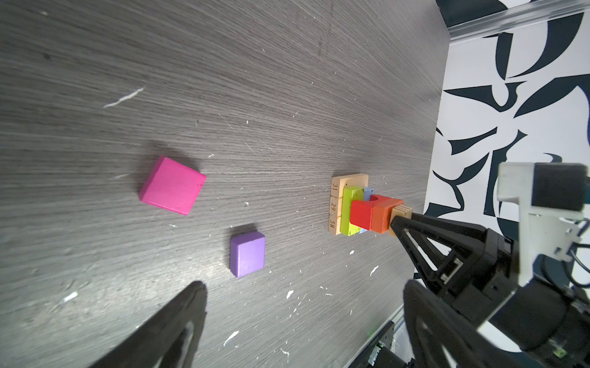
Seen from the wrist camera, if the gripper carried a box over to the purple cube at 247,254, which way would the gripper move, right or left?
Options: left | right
left
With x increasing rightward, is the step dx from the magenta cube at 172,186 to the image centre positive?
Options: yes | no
yes
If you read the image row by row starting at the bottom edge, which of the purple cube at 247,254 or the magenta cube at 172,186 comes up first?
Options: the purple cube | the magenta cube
the purple cube
